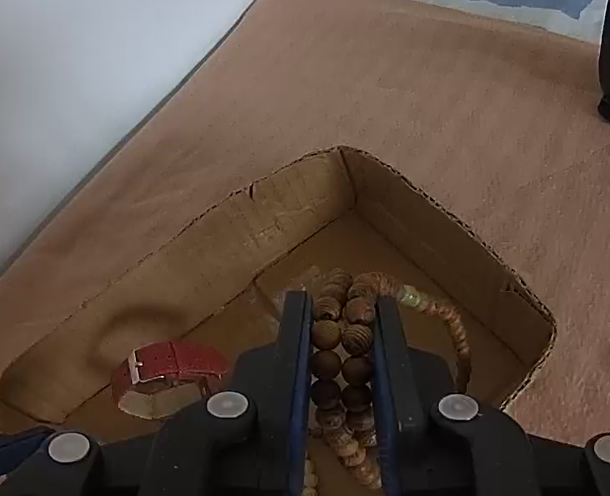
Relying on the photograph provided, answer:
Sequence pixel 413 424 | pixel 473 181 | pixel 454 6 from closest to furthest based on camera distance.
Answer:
pixel 413 424 < pixel 473 181 < pixel 454 6

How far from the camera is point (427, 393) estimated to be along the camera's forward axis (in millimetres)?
85

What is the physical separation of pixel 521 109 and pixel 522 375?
0.203 metres

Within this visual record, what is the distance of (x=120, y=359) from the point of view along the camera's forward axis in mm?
295

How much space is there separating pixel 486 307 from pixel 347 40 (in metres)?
0.285

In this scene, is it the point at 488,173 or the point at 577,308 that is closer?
the point at 577,308

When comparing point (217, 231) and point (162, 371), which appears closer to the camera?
point (162, 371)

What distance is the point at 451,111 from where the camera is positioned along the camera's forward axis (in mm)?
359

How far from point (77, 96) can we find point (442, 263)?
0.322 metres

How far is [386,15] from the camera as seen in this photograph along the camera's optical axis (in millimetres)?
432

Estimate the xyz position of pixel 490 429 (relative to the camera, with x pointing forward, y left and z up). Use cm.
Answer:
(7.2, -2.8, -2.9)

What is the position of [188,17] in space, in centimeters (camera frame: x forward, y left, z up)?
(43.8, 11.2, 21.3)

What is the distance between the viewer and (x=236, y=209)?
11.28 inches

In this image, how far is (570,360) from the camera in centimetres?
24.5

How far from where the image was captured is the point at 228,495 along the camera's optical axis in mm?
68

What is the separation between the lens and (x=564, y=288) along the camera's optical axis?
26.7 centimetres

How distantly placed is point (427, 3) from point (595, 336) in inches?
13.31

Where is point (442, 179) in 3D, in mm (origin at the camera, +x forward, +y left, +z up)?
(329, -91, 44)

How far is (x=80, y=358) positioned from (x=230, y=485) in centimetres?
24.7

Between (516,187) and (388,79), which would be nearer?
(516,187)

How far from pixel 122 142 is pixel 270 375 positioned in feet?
1.325

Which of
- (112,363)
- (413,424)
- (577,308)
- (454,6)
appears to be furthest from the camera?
(454,6)

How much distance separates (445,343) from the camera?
0.853 feet
